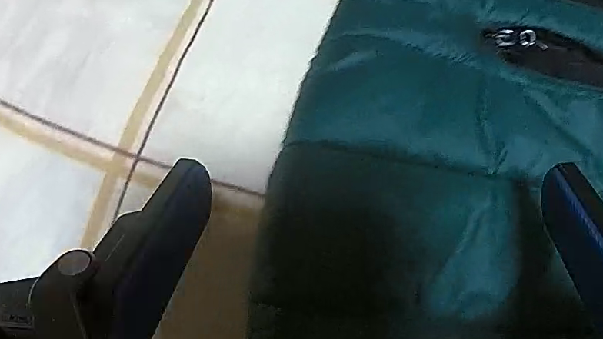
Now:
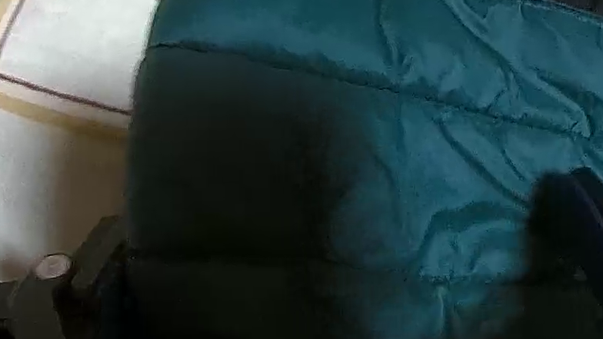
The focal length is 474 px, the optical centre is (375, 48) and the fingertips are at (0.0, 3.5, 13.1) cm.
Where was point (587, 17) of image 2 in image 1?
out of view
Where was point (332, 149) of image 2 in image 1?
[438, 226]
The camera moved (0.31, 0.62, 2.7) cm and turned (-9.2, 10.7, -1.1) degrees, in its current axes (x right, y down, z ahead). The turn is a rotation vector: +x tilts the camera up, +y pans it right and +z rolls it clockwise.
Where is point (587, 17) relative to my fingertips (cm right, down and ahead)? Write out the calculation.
In image 1: out of view, so can't triangulate
Depth by eye ≈ 14.3 cm
Right of the camera ≈ 6.9 cm
Down from the camera ≈ -1.0 cm
Offset = (right, down, depth) − fingertips = (6.9, -1.0, 14.3) − (0.0, 3.5, 13.1) = (6.9, -4.5, 1.2) cm
Would closing now pinch that exact spot? no
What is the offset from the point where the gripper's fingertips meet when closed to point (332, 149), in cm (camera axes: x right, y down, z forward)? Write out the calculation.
In image 1: (438, 226)
Lens distortion: too large to triangulate
Depth by eye ≈ 9.8 cm
Right of the camera = (x − centre x) × depth ÷ focal length = (332 − 375) × 9.8 ÷ 474 = -0.9 cm
Down from the camera = (y − centre y) × depth ÷ focal length = (149 − 48) × 9.8 ÷ 474 = 2.1 cm
Offset = (right, down, depth) − fingertips = (-0.9, 2.1, 9.8) − (0.0, 3.5, 13.1) = (-0.9, -1.4, -3.3) cm
Would closing now pinch that exact spot? no
